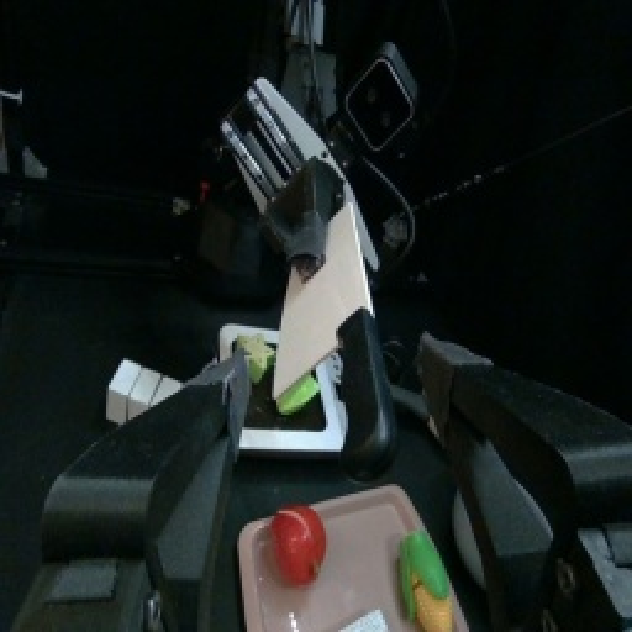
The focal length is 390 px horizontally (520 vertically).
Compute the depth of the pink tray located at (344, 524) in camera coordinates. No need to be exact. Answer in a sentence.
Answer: The distance from the camera to the pink tray located at (344, 524) comes out to 413mm.
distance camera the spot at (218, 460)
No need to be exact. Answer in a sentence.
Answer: Along the camera's viewing axis, the spot at (218, 460) is 118mm out.
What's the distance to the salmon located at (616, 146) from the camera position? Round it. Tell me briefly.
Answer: The camera can't see the salmon from here.
